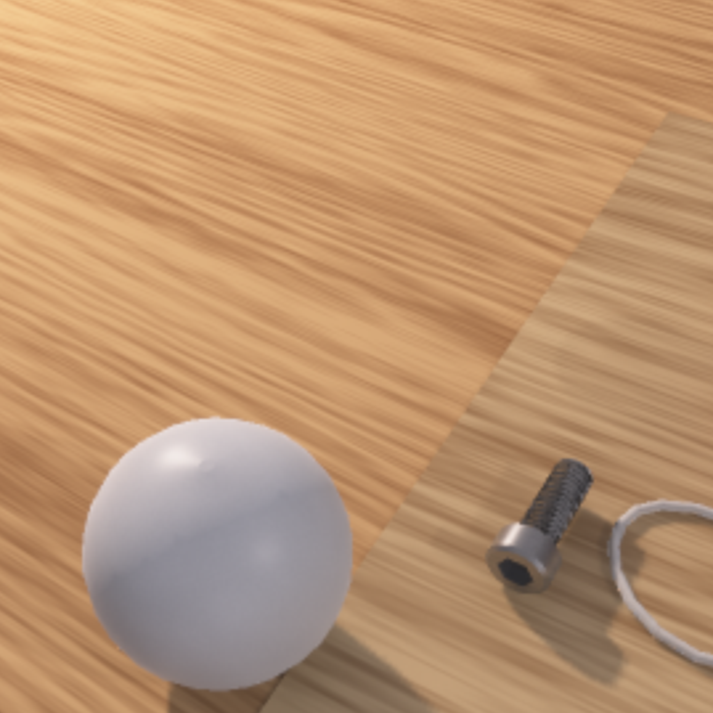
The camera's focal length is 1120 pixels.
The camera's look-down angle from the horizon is 44 deg.
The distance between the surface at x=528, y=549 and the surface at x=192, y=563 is 9.7 centimetres.
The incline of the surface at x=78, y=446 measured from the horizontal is 0 deg.
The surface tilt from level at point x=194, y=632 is 68 deg.
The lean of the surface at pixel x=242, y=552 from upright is 53 deg.
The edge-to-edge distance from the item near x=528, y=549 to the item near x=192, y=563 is 4.2 centimetres.
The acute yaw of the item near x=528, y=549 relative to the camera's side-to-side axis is 60 deg.
